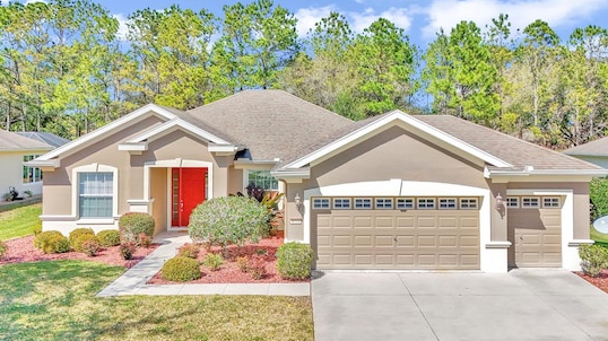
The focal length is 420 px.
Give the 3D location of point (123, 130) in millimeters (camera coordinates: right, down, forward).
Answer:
(-7076, -1567, 16677)

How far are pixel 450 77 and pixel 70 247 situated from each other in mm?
31105

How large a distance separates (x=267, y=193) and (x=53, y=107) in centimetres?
2861

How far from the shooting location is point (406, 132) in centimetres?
1206

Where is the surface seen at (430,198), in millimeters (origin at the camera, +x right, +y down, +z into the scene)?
(3663, 808, 12101)

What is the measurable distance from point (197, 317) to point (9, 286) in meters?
5.39

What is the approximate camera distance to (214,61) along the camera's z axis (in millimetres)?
39235

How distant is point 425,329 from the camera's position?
799 cm

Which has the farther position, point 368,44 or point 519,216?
point 368,44

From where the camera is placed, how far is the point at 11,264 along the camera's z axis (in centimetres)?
1255

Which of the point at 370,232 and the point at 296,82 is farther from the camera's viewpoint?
the point at 296,82

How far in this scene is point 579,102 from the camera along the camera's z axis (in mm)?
36771

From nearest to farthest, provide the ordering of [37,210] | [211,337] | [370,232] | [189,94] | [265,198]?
[211,337], [370,232], [265,198], [37,210], [189,94]

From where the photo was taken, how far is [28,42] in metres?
39.6

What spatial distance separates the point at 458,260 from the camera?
12.0 metres

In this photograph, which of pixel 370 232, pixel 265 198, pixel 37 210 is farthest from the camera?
pixel 37 210

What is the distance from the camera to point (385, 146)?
1208 centimetres

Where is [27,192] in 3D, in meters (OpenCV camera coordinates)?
(-17.60, 1.42, 27.05)

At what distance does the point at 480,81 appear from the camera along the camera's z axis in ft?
113

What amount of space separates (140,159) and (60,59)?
2978 cm

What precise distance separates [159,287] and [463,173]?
878 centimetres

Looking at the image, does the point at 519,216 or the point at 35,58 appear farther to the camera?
the point at 35,58

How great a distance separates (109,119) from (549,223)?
35.8 metres
